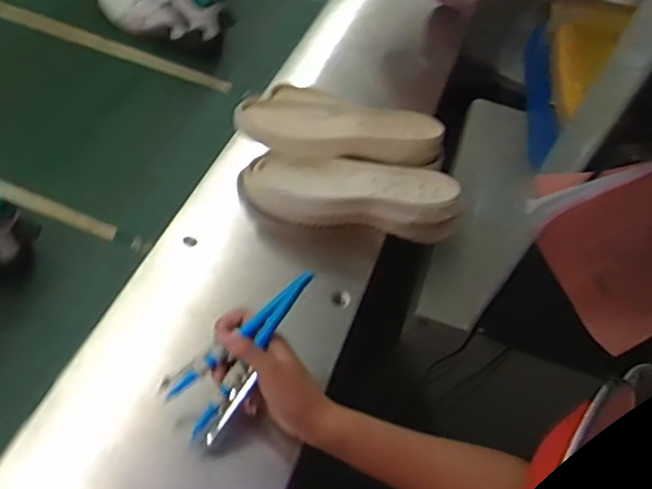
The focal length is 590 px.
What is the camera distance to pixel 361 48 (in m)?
1.122

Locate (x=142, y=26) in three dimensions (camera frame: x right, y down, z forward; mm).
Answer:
(-277, -328, 874)

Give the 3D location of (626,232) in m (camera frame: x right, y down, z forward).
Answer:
(0.241, -0.009, 0.495)

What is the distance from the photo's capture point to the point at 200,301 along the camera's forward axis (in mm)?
612

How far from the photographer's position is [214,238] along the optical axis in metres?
0.664

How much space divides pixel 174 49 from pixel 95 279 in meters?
0.408

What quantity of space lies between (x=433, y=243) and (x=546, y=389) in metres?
0.232

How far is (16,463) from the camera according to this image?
503 millimetres

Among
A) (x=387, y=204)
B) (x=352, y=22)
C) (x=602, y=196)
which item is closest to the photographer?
(x=602, y=196)

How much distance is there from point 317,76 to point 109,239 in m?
0.655

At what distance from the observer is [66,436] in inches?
20.43

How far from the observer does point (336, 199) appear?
64.8 centimetres

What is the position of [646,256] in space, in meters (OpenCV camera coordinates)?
(0.262, 0.010, 0.504)

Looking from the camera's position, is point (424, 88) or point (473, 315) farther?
point (424, 88)

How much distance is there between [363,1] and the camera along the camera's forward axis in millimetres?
1050

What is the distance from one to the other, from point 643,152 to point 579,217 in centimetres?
7.4

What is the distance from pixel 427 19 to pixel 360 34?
0.421ft

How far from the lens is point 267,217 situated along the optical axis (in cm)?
70.2

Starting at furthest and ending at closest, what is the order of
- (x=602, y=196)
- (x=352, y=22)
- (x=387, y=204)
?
1. (x=352, y=22)
2. (x=387, y=204)
3. (x=602, y=196)

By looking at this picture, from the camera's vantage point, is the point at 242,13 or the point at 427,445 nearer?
the point at 427,445

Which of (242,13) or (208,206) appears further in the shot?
(242,13)

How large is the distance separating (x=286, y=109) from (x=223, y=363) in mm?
362

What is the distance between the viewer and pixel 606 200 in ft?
1.576
